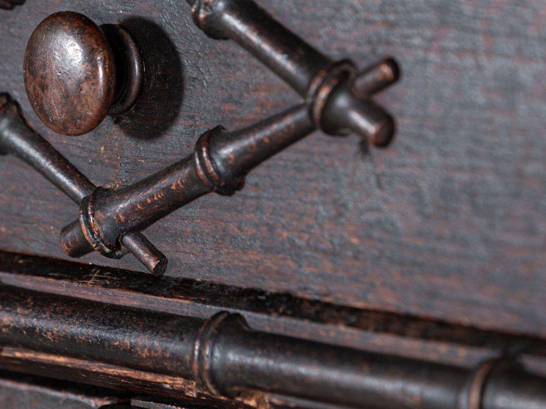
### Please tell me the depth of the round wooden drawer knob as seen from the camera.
approximately 14.0 inches

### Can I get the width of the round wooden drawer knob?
approximately 1.1 inches

